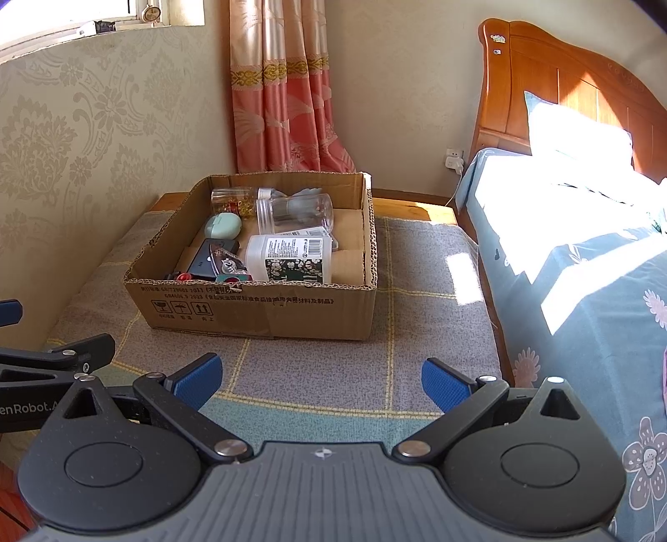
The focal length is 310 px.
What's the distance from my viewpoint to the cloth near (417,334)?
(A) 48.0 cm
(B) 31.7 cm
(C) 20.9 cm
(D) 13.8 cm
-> B
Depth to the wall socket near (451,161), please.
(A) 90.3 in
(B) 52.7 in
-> B
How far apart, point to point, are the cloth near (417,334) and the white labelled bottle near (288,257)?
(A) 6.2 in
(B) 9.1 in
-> A
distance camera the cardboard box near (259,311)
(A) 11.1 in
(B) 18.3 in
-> A
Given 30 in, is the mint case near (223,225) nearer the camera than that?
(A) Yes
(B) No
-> A
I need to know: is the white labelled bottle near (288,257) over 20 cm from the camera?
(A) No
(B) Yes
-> B
